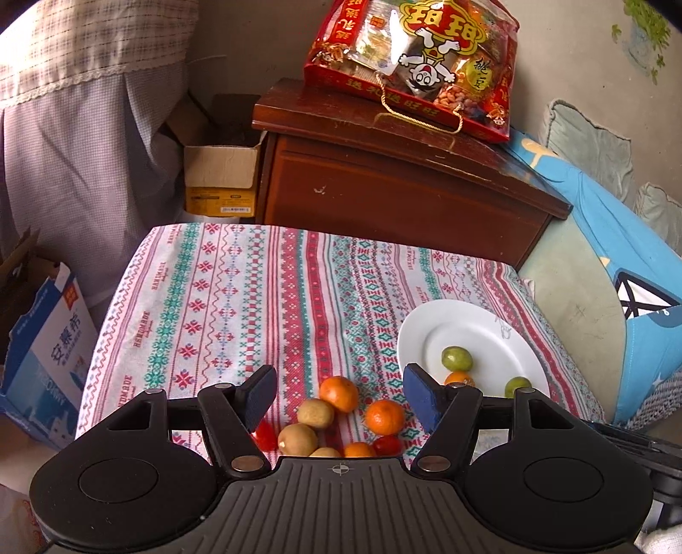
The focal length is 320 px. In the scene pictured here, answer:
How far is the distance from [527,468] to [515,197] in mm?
440

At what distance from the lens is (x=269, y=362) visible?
0.887 ft

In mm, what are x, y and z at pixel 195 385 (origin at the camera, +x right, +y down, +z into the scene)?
(-122, 75, 237)

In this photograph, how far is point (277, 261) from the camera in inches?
14.48

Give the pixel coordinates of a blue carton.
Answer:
(43, 350)

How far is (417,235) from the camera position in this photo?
1.461 ft

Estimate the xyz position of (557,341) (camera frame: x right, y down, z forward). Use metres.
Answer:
(0.320, 0.070, 0.392)

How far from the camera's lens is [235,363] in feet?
0.854

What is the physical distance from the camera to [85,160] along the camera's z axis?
31.5cm

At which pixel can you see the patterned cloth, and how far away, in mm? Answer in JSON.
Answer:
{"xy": [213, 298], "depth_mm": 308}

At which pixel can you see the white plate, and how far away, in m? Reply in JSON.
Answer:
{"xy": [469, 311], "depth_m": 0.385}

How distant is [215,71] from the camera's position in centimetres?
56.2

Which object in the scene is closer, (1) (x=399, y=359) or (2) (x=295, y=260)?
(1) (x=399, y=359)

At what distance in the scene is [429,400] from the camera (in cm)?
10.3

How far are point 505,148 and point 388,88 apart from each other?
0.987 ft

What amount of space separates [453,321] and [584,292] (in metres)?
0.236

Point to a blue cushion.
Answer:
(618, 256)

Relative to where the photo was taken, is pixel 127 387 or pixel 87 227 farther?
pixel 87 227

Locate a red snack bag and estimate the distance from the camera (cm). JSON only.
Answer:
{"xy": [418, 64], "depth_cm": 42.3}

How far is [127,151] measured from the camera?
13.66 inches

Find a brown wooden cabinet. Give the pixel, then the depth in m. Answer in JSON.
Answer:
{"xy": [405, 192], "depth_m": 0.395}

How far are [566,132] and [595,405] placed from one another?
58.5 centimetres

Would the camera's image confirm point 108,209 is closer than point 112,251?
Yes
